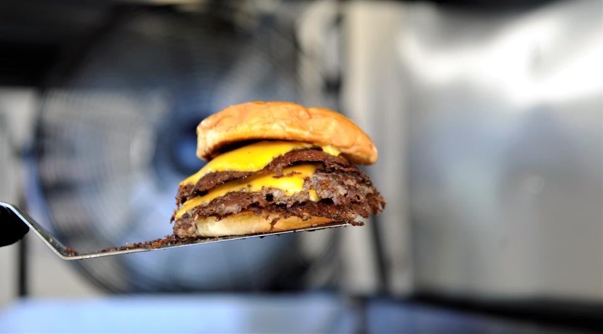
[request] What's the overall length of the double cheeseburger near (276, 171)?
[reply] 4.3 inches
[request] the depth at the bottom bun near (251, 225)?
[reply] 18.9 inches
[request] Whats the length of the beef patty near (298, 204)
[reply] 4.5 inches
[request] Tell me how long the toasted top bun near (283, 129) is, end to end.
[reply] 3.7 inches
